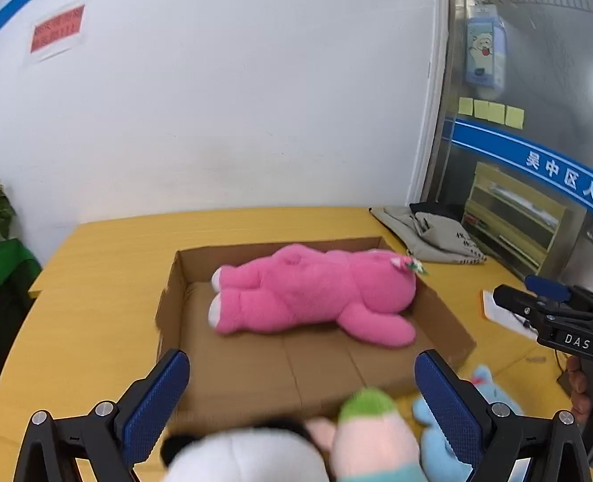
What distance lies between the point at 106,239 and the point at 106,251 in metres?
0.08

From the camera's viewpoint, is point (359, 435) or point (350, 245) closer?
point (359, 435)

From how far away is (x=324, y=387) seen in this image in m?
0.34

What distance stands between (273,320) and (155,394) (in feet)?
1.11

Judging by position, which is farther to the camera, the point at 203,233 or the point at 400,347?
the point at 203,233

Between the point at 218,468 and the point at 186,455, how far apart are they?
4.0 cm

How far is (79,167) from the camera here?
675 mm

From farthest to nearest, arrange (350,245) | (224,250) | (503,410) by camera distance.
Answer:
(350,245) → (224,250) → (503,410)

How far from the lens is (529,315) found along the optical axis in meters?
0.14

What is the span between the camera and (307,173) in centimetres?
94.4

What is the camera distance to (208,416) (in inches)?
8.49

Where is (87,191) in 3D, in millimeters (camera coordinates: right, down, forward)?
(-717, -193, 722)

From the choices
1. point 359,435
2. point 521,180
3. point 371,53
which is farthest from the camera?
point 371,53

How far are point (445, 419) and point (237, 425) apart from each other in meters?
0.23

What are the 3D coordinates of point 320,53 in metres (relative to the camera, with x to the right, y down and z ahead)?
(0.074, -0.624, 0.741)

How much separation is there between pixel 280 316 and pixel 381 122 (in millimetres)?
835

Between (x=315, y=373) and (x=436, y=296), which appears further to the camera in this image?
(x=436, y=296)

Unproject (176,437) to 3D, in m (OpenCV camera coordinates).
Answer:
(-0.130, 0.203, 0.212)

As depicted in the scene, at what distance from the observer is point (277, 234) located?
0.77 m

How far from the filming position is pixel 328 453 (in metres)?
0.23

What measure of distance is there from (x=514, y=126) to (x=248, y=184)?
0.97m

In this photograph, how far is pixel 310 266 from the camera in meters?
0.43

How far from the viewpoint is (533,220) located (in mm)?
647
